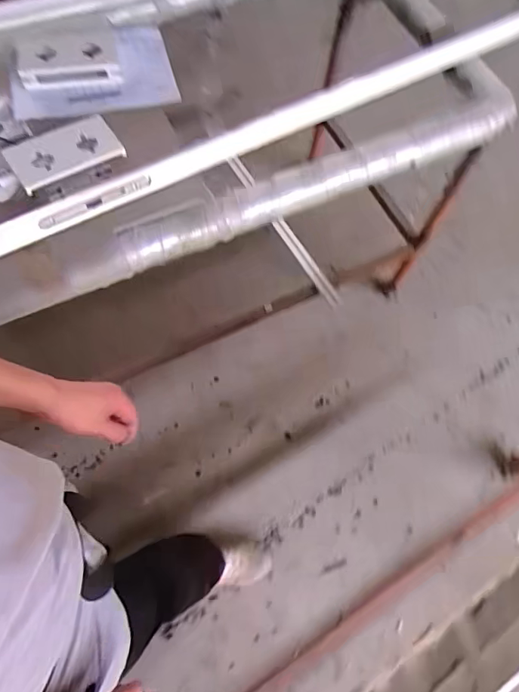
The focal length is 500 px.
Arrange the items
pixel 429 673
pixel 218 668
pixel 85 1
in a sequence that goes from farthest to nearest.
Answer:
1. pixel 218 668
2. pixel 85 1
3. pixel 429 673

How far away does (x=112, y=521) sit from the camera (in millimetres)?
1435

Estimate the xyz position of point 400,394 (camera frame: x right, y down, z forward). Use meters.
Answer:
(0.471, 0.163, 1.669)

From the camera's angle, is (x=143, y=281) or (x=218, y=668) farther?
(x=143, y=281)

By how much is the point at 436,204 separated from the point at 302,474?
88.0 centimetres

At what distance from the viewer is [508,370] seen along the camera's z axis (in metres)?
1.760

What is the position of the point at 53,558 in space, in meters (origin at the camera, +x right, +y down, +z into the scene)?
(-0.181, 0.187, 0.437)

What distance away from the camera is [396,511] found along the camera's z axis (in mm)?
1516

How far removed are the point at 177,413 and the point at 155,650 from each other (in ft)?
2.166

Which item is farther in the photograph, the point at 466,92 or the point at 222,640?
the point at 222,640

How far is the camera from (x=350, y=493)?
60.66 inches

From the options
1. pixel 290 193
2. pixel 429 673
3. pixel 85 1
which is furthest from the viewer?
pixel 85 1

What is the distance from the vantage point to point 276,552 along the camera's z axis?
1.448 metres

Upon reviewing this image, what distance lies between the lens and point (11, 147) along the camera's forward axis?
85.3 centimetres

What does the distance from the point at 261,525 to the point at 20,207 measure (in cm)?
108.5

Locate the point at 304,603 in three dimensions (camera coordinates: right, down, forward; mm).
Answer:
(128, 725, 1386)

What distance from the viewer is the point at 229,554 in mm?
1316

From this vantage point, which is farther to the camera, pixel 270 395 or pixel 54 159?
pixel 270 395

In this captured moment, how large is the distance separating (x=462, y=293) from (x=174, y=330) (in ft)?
3.411

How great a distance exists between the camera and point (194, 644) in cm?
132.9

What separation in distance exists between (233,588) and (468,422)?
0.923 m

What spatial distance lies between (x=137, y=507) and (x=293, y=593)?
1.680ft

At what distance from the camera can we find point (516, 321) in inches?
72.18
